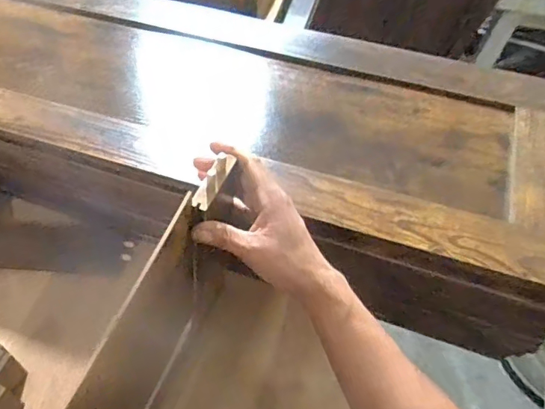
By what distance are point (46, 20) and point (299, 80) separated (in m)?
0.358

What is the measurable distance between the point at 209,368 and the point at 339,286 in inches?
8.42

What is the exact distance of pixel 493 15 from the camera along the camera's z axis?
1369 millimetres

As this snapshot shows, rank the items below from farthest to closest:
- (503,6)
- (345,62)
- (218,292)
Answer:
(503,6), (345,62), (218,292)

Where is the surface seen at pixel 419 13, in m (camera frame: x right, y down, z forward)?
(0.354, -0.470, 1.322)

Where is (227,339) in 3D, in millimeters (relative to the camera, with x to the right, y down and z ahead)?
(-54, 161, 549)

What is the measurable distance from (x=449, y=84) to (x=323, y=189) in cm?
23.8

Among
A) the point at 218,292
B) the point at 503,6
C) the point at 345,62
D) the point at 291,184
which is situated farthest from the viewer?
the point at 503,6

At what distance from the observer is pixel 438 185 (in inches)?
21.22

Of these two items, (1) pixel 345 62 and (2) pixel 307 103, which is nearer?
(2) pixel 307 103

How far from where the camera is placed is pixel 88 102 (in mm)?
568

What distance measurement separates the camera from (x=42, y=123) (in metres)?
0.529

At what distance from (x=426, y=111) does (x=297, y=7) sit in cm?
229.0

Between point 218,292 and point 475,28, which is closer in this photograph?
point 218,292

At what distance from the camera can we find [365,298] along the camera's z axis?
2.026 feet

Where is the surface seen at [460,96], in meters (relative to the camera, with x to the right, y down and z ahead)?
(0.217, -0.125, 0.627)

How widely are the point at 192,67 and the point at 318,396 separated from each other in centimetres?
42.7

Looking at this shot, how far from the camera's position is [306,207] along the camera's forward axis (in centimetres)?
49.6

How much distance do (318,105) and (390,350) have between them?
0.303 m

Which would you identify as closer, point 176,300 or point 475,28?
point 176,300

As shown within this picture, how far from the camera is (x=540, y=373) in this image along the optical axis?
145.6 centimetres

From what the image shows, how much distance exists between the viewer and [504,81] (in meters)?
0.643

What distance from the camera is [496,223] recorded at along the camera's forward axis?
51.2 cm
